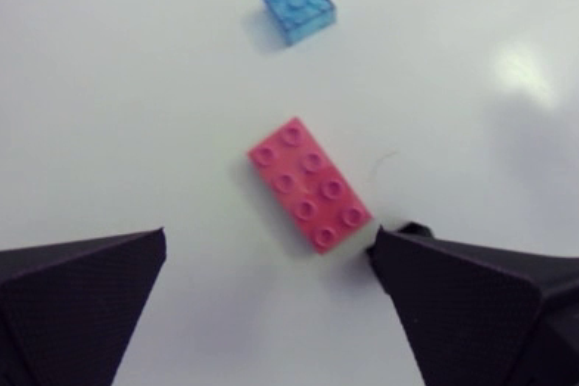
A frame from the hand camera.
wondering how long the red two-by-four brick seen at (310, 184) is
Answer:
6.1 cm
The red two-by-four brick seen at (310, 184) width?
Answer:
3.2 cm
Say how far the red two-by-four brick seen at (310, 184) is from the small blue brick seen at (299, 9).
Answer:
9.3 cm
